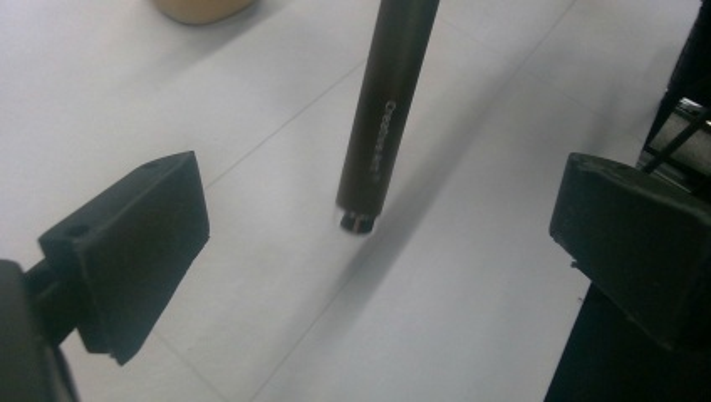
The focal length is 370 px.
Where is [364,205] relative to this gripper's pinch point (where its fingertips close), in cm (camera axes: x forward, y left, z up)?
(3.1, 0.1, -0.6)

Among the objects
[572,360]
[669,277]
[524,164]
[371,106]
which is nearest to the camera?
[669,277]

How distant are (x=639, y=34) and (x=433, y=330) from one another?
0.362m

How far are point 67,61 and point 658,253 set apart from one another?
30.4cm

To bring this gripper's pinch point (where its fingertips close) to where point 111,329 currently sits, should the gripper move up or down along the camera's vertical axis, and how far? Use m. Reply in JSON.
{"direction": "down", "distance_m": 0.023}

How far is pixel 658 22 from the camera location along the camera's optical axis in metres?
0.360

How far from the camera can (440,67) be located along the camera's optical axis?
0.279 metres

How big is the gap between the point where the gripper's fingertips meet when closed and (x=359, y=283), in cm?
9.4

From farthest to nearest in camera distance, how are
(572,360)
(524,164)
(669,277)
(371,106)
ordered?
(524,164) → (572,360) → (371,106) → (669,277)

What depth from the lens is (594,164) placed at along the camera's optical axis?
8.1 cm

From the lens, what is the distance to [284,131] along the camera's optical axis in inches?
8.96

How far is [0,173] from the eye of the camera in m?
0.188

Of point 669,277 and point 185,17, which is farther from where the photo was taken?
point 185,17

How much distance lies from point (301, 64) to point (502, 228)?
17.5cm

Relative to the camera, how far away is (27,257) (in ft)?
0.558

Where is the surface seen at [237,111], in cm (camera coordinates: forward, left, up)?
(22.9, 7.5, 5.7)

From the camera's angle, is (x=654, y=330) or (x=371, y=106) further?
(x=371, y=106)

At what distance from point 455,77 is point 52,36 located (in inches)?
10.87

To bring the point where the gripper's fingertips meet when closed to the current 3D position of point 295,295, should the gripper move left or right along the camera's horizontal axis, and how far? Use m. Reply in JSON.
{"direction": "left", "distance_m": 0.034}

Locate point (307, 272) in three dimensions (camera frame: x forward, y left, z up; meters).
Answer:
(0.187, 0.025, -0.036)

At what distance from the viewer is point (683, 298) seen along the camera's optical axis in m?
0.061

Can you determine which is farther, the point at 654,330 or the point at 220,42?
the point at 220,42

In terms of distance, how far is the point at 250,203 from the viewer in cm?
20.1

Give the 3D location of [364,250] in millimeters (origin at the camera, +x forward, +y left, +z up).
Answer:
(198, -5, -27)

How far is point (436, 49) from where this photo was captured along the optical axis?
0.288 metres

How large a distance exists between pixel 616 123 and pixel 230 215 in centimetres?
28.9

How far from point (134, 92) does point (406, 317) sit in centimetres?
21.0
